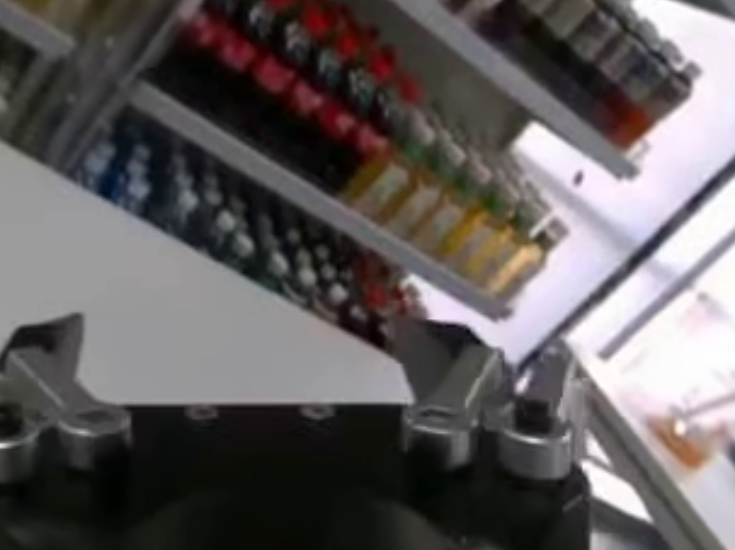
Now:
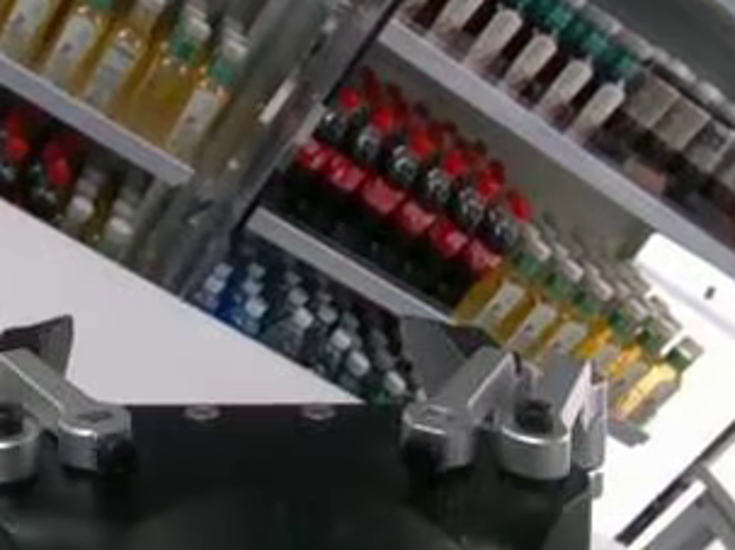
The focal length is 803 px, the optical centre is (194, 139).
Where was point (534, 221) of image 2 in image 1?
[421, 105]
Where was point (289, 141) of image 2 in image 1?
[174, 13]
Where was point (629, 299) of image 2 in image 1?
[505, 183]
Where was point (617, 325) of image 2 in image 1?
[492, 208]
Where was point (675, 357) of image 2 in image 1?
[543, 238]
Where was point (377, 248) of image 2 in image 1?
[265, 128]
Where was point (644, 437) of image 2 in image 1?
[507, 311]
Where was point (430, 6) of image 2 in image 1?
out of view
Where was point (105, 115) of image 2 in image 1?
out of view
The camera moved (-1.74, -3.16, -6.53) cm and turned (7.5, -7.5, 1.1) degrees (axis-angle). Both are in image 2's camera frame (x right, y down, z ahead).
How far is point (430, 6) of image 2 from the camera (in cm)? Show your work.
In image 1: out of view, so can't triangulate
Depth by eye ≈ 124.1 cm
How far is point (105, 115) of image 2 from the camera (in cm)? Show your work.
In image 1: out of view, so can't triangulate
Depth by eye ≈ 122.3 cm
